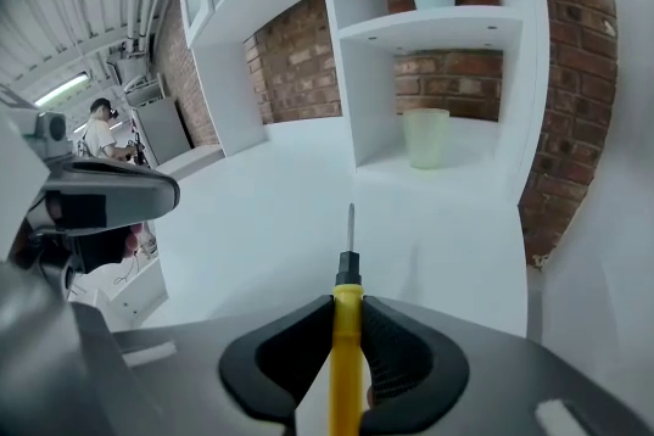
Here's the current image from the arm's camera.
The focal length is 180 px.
> Which one is less deep in the scene, the pale cup or the screwdriver? Answer in JSON.
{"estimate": "screwdriver"}
> how wide is the pale cup, more than 0.04m? Answer in JSON.
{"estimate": true}
